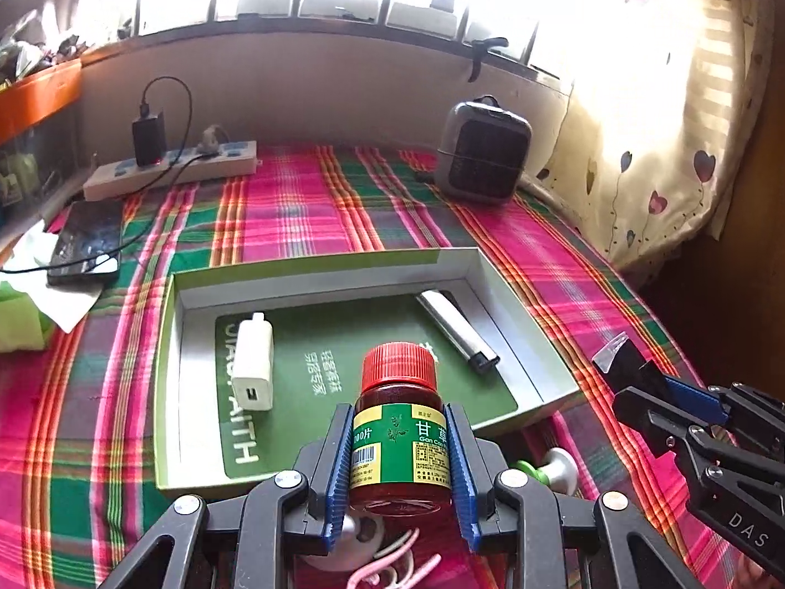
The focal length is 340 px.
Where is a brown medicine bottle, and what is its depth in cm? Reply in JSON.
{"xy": [398, 437], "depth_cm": 9.5}
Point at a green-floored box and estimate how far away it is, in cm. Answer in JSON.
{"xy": [331, 307], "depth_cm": 24.4}
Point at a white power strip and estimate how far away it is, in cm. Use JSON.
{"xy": [127, 174], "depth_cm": 30.1}
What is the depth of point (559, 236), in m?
0.44
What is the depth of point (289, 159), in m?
0.43
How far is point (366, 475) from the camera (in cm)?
9.1
